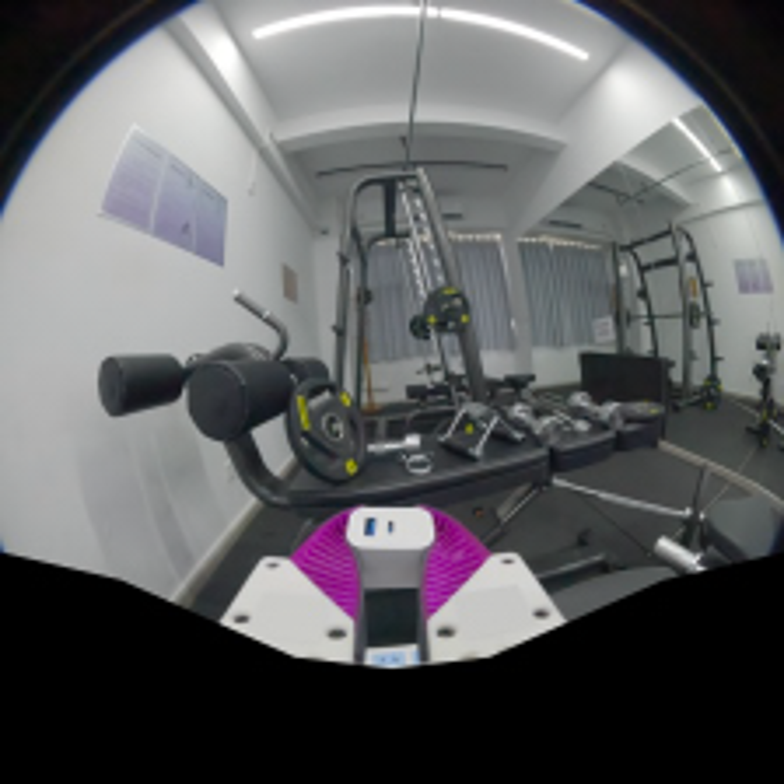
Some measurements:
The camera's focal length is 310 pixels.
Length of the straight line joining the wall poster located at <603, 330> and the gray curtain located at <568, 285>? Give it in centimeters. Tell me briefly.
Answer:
Just about 244 cm.
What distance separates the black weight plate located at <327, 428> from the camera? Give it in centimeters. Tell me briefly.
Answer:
Around 71 cm.
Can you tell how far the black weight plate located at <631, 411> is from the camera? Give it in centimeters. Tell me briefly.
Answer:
Close to 74 cm.
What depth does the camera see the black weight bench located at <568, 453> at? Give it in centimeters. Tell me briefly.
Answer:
69 cm, roughly.
